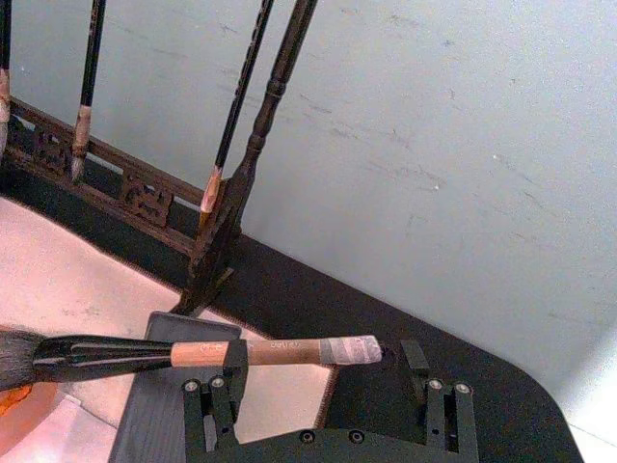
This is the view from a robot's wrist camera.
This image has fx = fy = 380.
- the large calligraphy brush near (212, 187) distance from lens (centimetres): 28
